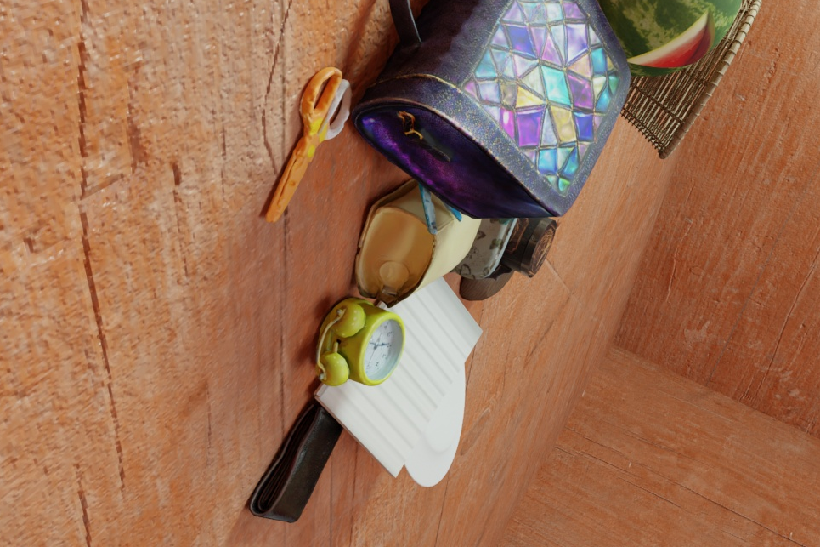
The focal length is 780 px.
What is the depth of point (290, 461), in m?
0.796
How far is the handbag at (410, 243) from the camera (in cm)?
78.4
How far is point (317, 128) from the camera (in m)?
0.585
